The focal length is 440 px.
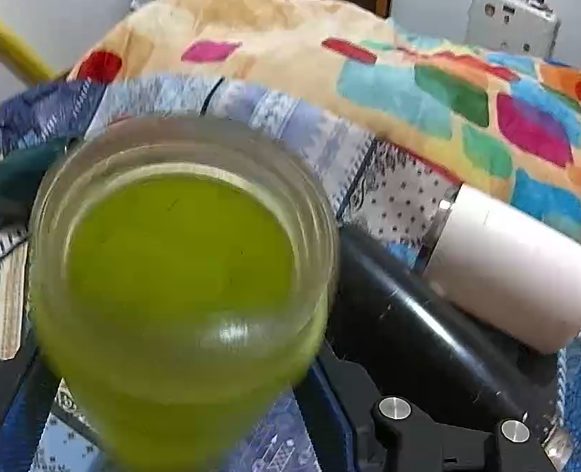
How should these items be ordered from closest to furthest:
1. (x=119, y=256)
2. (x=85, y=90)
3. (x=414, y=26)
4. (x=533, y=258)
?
1. (x=119, y=256)
2. (x=533, y=258)
3. (x=85, y=90)
4. (x=414, y=26)

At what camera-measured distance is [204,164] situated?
0.081 meters

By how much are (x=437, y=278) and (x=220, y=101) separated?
0.396m

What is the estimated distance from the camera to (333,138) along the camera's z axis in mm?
552

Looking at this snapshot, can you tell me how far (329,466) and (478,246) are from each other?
23.6cm

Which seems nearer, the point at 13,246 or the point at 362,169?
the point at 13,246

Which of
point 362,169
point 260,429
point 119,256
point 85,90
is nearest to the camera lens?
point 119,256

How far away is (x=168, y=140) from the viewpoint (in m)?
0.084

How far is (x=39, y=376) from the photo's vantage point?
0.080 metres

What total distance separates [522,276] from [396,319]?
0.106 meters

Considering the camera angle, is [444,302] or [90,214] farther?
[444,302]

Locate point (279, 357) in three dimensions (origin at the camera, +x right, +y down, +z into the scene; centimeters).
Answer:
(-0.1, 2.3, 8.0)

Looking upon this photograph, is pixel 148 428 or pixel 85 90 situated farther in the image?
pixel 85 90

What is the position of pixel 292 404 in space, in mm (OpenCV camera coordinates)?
(5, 100, 251)

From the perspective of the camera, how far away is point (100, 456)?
20.2 centimetres

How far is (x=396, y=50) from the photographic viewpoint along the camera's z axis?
2.619ft

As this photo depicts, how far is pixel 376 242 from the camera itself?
0.282 meters

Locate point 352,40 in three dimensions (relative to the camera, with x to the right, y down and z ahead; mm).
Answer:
(132, -355, 755)

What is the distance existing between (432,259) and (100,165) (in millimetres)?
259

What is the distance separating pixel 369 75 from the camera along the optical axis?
24.49 inches

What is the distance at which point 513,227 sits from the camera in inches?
11.00
